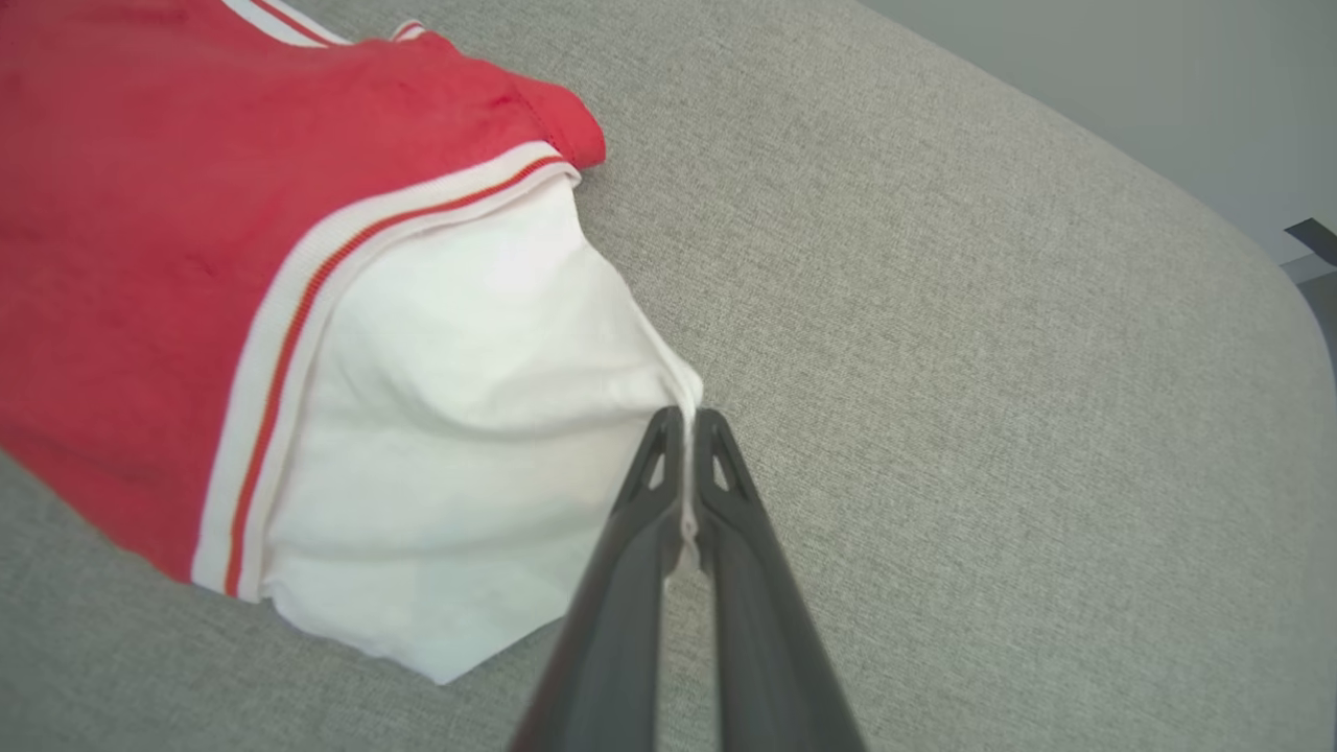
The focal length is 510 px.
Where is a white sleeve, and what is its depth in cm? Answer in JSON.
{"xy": [448, 417], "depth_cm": 11.9}
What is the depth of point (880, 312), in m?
0.193
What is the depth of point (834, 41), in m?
0.238
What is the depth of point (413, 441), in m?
0.126
